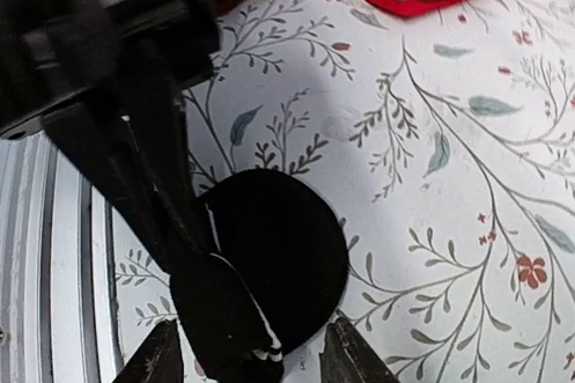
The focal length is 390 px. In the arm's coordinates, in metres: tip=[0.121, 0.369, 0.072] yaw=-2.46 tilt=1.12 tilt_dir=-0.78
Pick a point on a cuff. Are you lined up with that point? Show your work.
Cuff: pixel (263, 334)
Spot straight below the gripper: (284, 354)
Error right in the picture ≈ -0.006 m
Error up in the picture ≈ 0.007 m
Picture right, in the arm's axes = (cos(yaw), sin(yaw)) = (cos(-2.46), sin(-2.46)) = (-0.777, -0.630)
Picture up, in the arm's axes = (-sin(yaw), cos(yaw)) = (0.630, -0.777)
Move = error right * picture right + error up * picture up = -0.006 * (-0.777, -0.630) + 0.007 * (0.630, -0.777) = (0.009, -0.002) m
Target = tip + move = (0.121, 0.369) + (0.009, -0.002) = (0.130, 0.367) m
Length of the move = sqrt(0.009^2 + (-0.002)^2) = 0.009 m
Lined up (within 0.02 m)? 0.009 < 0.02, so yes
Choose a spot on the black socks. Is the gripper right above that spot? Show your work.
Black socks: pixel (280, 248)
Spot straight below the gripper: (284, 354)
Error right in the picture ≈ 0.000 m
Error up in the picture ≈ 0.045 m
Picture right, in the arm's axes = (cos(yaw), sin(yaw)) = (cos(-2.46), sin(-2.46)) = (-0.777, -0.630)
Picture up, in the arm's axes = (-sin(yaw), cos(yaw)) = (0.630, -0.777)
Move = error right * picture right + error up * picture up = 0.000 * (-0.777, -0.630) + 0.045 * (0.630, -0.777) = (0.028, -0.035) m
Target = tip + move = (0.121, 0.369) + (0.028, -0.035) = (0.149, 0.334) m
Length of the move = sqrt(0.028^2 + (-0.035)^2) = 0.045 m
Lined up (within 0.02 m)? 0.045 >= 0.02, so no
